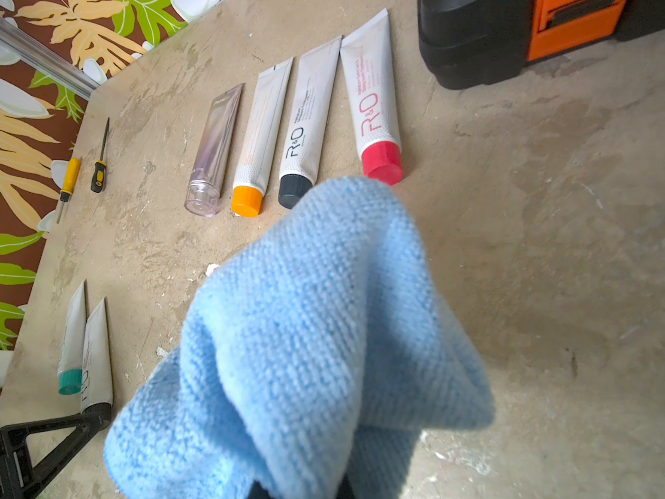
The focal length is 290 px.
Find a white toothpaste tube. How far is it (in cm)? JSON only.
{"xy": [366, 47], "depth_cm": 25.1}
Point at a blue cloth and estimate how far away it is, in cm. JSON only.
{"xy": [326, 358], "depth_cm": 6.4}
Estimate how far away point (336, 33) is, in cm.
29.5
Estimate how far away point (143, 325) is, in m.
0.36
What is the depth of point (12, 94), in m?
0.62
